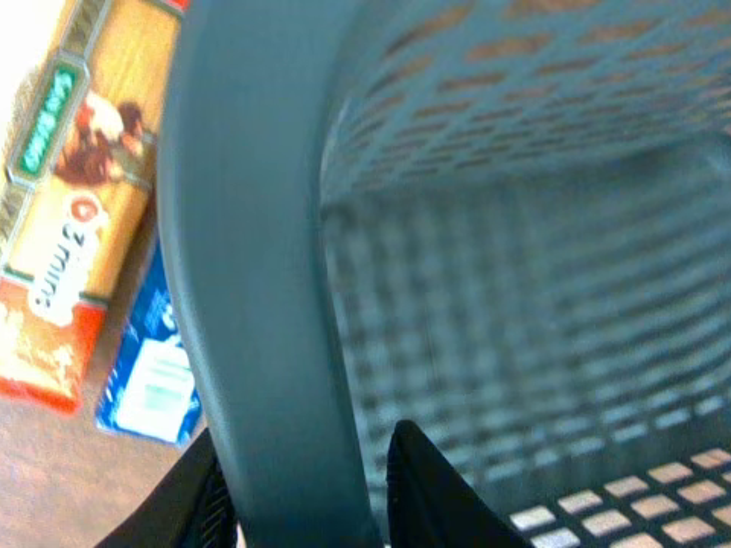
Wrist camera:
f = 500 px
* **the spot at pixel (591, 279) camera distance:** 34 cm.
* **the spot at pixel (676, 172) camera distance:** 35 cm.
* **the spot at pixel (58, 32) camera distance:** 28 cm.
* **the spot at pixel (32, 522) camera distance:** 30 cm.
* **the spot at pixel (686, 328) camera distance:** 37 cm.
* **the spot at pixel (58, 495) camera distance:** 30 cm.
